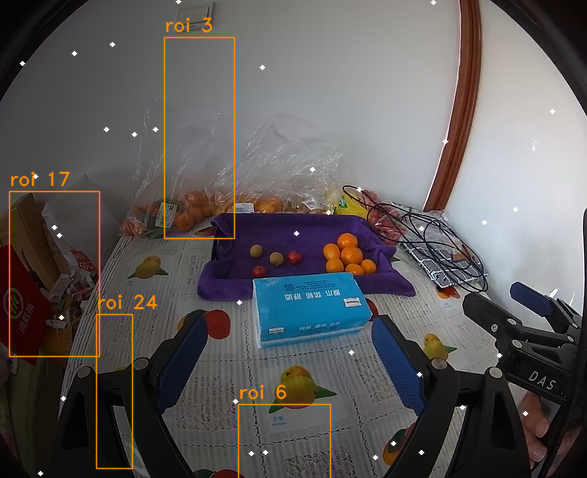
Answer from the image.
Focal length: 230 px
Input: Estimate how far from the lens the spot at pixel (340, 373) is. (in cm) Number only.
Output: 27.3
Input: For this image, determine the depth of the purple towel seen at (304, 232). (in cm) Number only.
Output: 51.6
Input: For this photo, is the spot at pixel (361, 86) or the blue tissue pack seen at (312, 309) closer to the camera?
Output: blue tissue pack seen at (312, 309)
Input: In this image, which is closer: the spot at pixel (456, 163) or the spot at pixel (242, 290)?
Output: spot at pixel (242, 290)
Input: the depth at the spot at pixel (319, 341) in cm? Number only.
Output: 31.1
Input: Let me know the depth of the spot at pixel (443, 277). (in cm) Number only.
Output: 41.9
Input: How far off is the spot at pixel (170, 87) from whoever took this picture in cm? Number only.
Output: 36.6
